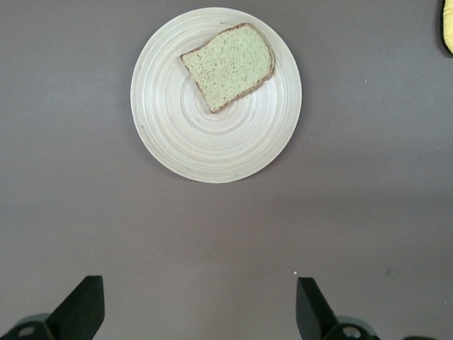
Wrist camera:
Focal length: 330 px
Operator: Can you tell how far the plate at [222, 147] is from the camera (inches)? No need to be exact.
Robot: 24 in
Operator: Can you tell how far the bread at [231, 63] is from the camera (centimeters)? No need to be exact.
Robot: 57 cm
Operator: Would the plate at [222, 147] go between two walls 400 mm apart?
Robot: Yes
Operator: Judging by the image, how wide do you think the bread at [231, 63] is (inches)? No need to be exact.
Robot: 6 in
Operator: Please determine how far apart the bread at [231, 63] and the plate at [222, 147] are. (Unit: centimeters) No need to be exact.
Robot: 15 cm
